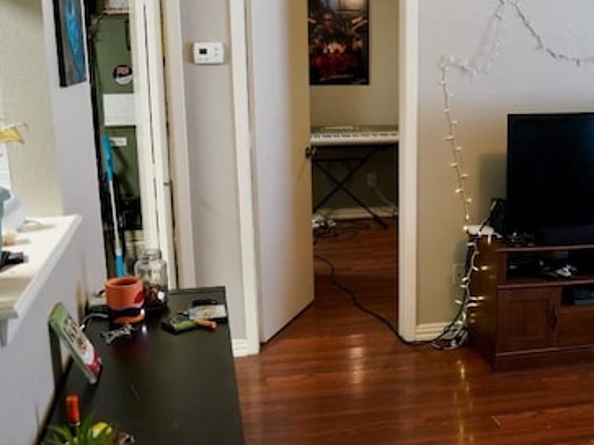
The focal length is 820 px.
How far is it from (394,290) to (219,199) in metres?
1.54

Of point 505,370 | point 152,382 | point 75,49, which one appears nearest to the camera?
point 152,382

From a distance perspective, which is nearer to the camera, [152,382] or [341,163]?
[152,382]

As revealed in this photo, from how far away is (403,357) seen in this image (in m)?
3.97

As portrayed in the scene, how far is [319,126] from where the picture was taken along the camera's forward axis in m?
6.94

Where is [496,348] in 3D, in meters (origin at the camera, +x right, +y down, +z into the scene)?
(0.93, 0.58, 3.73)

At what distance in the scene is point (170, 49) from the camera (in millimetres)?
3715

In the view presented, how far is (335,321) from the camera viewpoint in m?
4.51

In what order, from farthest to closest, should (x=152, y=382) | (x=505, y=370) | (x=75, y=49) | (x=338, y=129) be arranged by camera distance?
(x=338, y=129)
(x=505, y=370)
(x=75, y=49)
(x=152, y=382)

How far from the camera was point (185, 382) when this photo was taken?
1.96 m

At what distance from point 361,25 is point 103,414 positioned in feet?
18.2

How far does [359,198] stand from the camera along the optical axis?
23.4ft

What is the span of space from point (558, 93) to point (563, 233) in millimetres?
766

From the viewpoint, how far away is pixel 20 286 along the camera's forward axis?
1.60 meters

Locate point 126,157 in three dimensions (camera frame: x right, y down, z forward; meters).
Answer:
(-0.88, -0.34, 4.37)

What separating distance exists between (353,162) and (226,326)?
15.8 feet

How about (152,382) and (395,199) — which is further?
(395,199)

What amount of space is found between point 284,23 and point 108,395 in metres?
2.78

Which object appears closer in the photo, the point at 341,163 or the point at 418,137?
the point at 418,137

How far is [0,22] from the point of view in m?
2.03

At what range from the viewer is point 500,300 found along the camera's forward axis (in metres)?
3.68

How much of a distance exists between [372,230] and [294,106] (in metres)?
2.46

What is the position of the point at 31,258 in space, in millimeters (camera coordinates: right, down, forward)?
(-552, 77, 1771)
